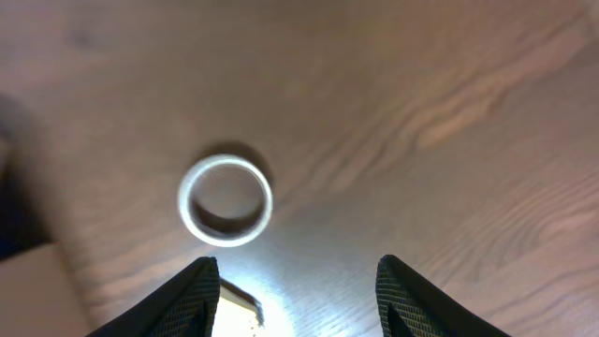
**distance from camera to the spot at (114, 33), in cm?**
31

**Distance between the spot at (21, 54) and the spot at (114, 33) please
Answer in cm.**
9

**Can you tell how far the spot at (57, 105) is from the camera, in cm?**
31

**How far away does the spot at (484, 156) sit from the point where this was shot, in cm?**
36

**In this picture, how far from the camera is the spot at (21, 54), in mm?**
299

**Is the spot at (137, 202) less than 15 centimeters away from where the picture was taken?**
No.

